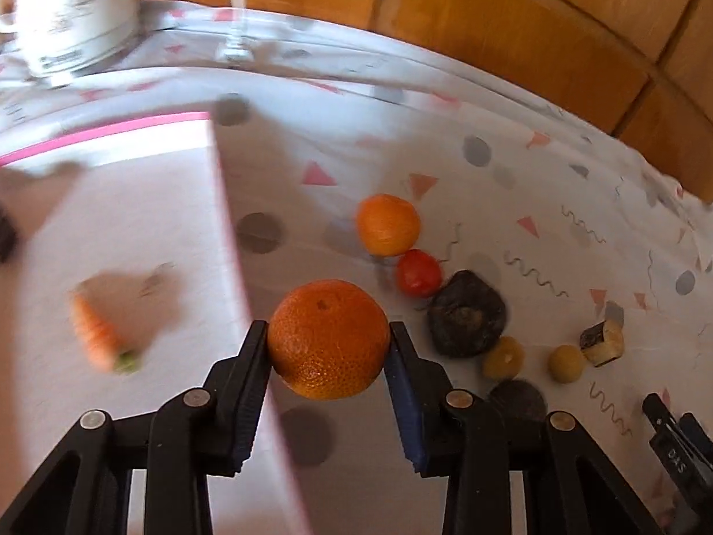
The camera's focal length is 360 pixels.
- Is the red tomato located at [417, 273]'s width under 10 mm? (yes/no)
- no
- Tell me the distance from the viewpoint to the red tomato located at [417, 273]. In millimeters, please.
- Depth: 198 mm.
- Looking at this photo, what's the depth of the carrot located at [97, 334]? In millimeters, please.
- About 138 mm from the camera.
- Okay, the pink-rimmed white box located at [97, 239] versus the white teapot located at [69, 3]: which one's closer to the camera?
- That would be the pink-rimmed white box.
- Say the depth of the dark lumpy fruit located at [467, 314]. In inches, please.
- 7.2 in, roughly.
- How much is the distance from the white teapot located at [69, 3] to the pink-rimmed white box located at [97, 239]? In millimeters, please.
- Roughly 259 mm.
